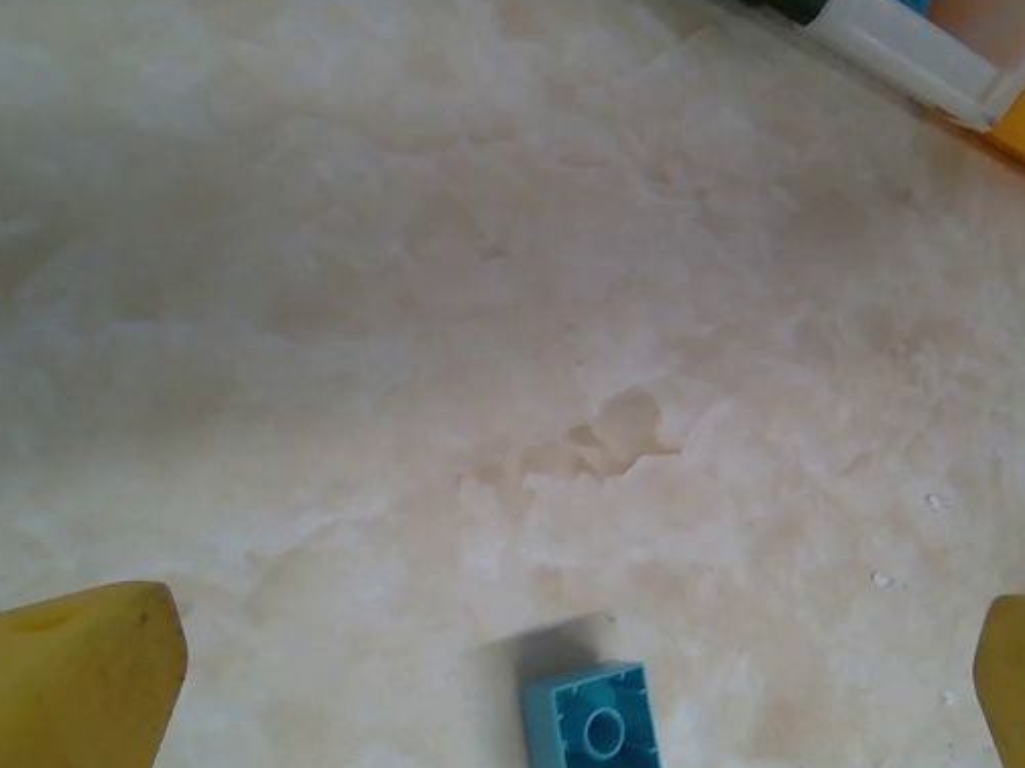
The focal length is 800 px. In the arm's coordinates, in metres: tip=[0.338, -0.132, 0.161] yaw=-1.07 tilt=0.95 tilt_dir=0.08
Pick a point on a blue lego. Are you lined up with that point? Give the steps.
Blue lego: pixel (594, 734)
Spot straight below the gripper: (306, 643)
Error right in the image ≈ 0.080 m
Error up in the image ≈ -0.023 m
Image right, in the arm's axes = (cos(yaw), sin(yaw)) = (cos(-1.07), sin(-1.07)) = (0.480, -0.877)
Image up, in the arm's axes = (-sin(yaw), cos(yaw)) = (0.877, 0.480)
Move = error right × image right + error up × image up = 0.080 × (0.480, -0.877) + (-0.023) × (0.877, 0.480) = (0.018, -0.081) m
New position = tip + move = (0.338, -0.132) + (0.018, -0.081) = (0.356, -0.213) m
Length of the move = √(0.018² + (-0.081)²) = 0.083 m
Lined up (within 0.02 m)? 0.083 ≥ 0.02, so no
